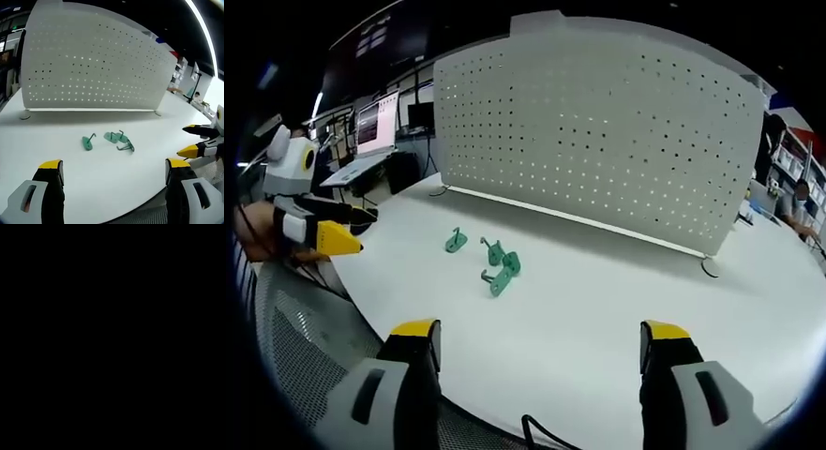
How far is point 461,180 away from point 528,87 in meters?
0.296

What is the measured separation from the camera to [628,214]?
1.142ft

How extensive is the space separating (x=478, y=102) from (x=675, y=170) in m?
0.405

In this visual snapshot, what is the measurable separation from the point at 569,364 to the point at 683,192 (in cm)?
32.1

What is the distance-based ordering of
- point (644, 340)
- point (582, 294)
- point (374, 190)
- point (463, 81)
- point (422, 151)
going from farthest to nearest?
point (374, 190)
point (422, 151)
point (463, 81)
point (582, 294)
point (644, 340)

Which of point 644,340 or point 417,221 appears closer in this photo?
point 644,340

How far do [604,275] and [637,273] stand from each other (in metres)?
0.058

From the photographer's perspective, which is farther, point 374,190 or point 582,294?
point 374,190

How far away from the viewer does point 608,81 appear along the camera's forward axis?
0.236 meters

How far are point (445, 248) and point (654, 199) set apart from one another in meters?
0.380

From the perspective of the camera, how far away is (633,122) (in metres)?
0.258

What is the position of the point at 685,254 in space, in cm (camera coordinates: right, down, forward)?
(30.1, 4.9, 32.1)

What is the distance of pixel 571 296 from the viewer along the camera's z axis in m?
0.253

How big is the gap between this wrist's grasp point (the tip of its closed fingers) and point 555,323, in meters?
0.107

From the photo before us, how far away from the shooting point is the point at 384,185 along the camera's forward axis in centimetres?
243.2

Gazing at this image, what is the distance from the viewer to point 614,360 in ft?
0.573

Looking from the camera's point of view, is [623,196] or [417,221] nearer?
[623,196]

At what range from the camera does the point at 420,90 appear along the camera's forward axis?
128.15 inches

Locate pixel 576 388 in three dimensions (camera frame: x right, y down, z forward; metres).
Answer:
(0.038, 0.160, 0.151)

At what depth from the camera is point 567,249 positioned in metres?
0.329

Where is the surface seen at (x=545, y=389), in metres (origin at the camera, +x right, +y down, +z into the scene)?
(0.007, 0.159, 0.151)

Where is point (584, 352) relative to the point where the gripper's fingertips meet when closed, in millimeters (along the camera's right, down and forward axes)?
(39, 80, 58)

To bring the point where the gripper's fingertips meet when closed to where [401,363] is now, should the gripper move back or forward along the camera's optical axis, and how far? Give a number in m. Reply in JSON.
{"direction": "back", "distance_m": 0.074}

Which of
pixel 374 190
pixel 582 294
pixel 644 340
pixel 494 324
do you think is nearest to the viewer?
pixel 644 340

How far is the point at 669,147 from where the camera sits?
250mm

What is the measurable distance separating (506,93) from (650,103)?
26.0 centimetres

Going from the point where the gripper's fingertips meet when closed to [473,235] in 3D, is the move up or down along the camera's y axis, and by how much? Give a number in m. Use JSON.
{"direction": "up", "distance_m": 0.047}
